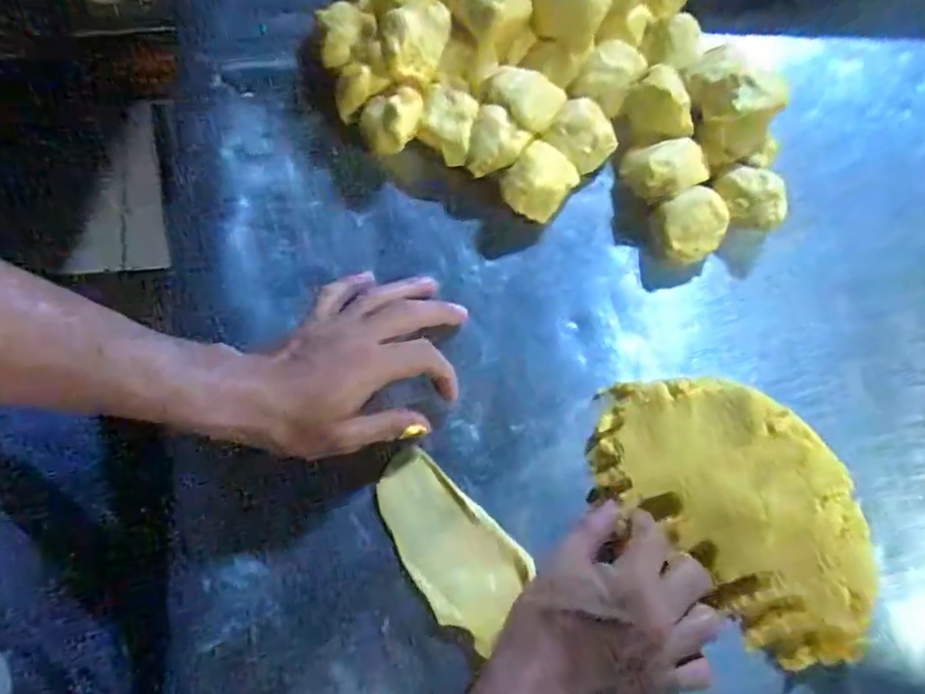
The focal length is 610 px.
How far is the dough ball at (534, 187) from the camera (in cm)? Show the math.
Edge pixels: (563, 153), (514, 211)
True span ≈ 5.8 cm
Span in the image = sqrt((563 - 514)^2 + (211 - 153)^2) = 76 px
Depth = focal length * true span / span in the image = 610 * 5.8 / 76 = 46.6 cm
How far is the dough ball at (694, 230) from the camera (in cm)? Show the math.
Edge pixels: (654, 246), (727, 207)
True span ≈ 6.3 cm
Span in the image = sqrt((727 - 654)^2 + (246 - 207)^2) = 83 px
Depth = focal length * true span / span in the image = 610 * 6.3 / 83 = 46.3 cm
